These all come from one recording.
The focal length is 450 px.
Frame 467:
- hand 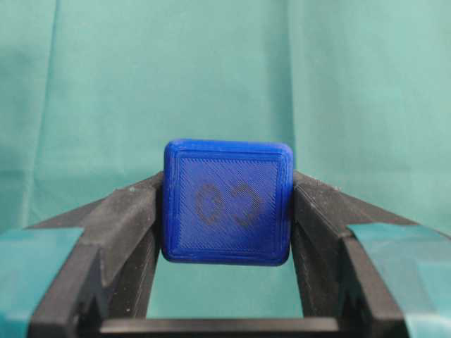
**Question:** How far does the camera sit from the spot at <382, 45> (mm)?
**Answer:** 453

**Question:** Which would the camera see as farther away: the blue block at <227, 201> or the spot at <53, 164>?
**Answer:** spot at <53, 164>

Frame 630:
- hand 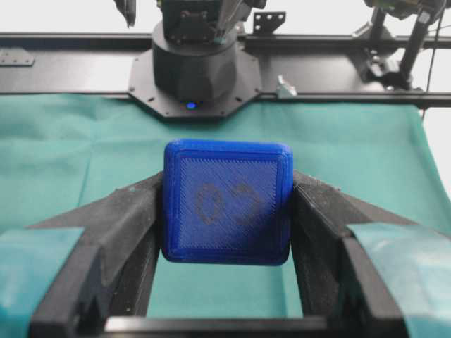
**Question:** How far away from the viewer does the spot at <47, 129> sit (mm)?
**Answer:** 616

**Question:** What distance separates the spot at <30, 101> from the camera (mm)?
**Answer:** 641

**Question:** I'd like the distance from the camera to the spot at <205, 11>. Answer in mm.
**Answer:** 583

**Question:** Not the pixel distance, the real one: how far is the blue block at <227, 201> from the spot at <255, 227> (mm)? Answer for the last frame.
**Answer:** 13

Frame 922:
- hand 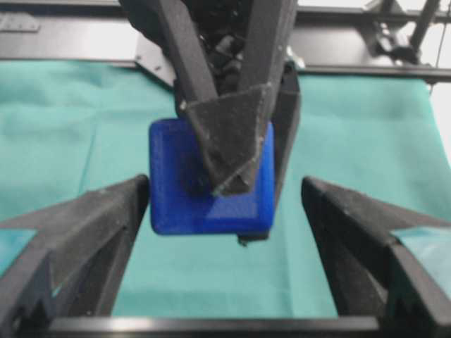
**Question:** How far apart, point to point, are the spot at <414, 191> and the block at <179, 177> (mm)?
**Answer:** 473

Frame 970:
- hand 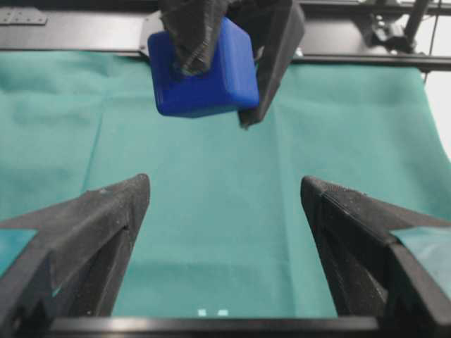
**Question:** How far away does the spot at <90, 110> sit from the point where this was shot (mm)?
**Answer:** 612

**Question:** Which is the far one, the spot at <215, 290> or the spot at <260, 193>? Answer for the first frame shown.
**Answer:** spot at <215, 290>

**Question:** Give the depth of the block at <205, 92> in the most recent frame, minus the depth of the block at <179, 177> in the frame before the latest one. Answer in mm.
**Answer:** 40

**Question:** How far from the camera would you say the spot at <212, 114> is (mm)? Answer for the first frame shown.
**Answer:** 429

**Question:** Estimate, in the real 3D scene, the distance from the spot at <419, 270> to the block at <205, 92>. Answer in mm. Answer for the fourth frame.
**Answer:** 113

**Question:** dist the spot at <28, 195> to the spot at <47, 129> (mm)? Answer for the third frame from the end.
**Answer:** 115

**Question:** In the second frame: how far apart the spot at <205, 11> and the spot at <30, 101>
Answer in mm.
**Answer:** 281

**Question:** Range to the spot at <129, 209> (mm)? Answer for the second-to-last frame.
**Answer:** 141

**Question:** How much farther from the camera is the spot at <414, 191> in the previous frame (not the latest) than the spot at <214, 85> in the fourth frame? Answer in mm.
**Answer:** 363

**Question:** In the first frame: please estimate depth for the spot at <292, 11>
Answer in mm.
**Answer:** 460

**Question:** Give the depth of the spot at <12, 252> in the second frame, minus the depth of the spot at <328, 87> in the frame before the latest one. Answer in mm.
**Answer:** -560

